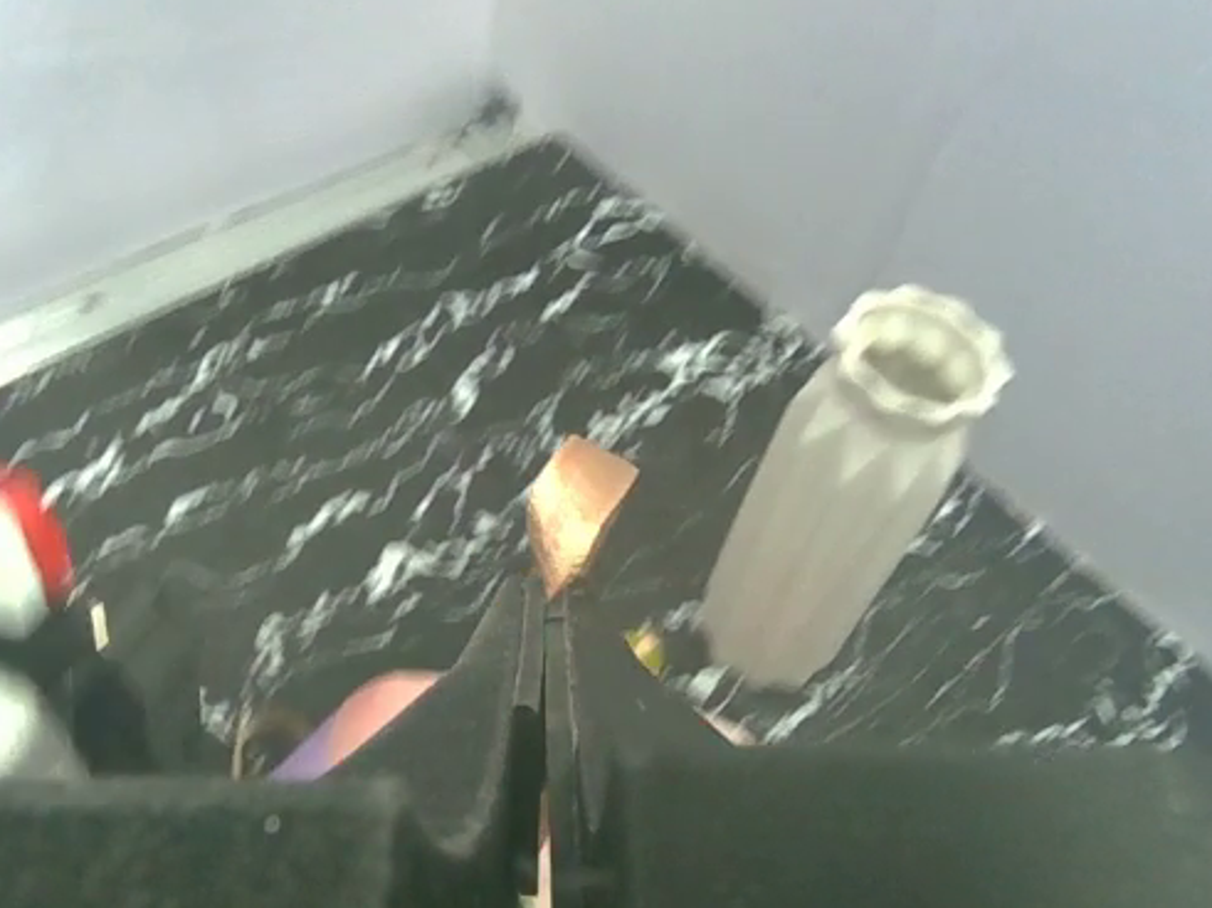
Question: how wide is the white ribbed vase, more than 200 mm?
Answer: nope

Question: I'd like the distance from the camera to the white ribbed vase.
Answer: 439 mm

